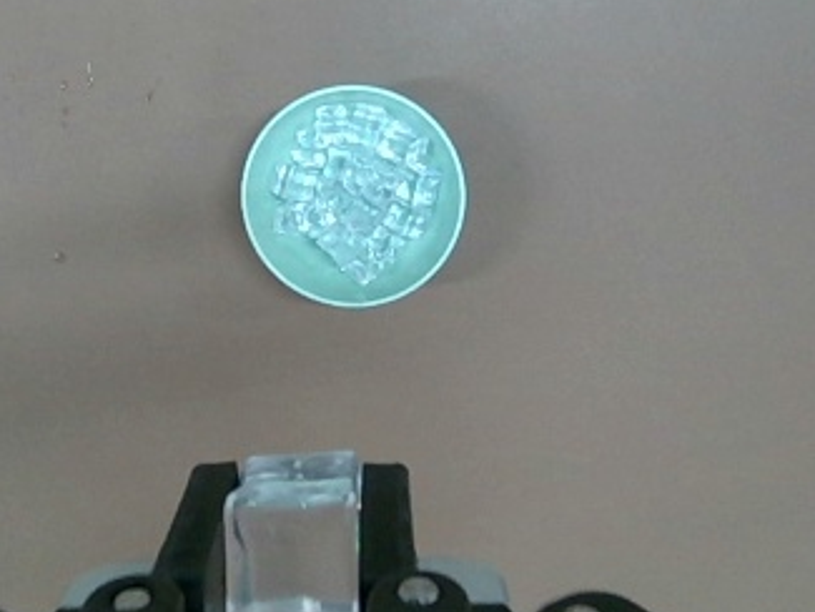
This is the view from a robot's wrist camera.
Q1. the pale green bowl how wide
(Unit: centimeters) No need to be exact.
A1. 14

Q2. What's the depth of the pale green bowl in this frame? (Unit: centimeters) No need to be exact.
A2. 61

